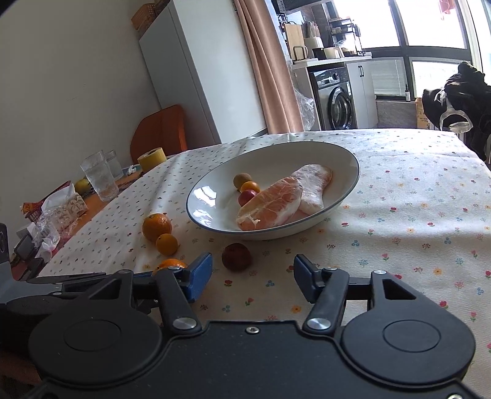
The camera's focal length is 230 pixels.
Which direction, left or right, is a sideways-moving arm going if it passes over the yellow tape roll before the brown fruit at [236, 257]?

Right

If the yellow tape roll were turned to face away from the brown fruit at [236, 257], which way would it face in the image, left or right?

Left

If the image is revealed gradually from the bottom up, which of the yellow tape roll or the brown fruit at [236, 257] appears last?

The yellow tape roll

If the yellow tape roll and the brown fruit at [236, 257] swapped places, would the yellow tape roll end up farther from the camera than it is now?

No

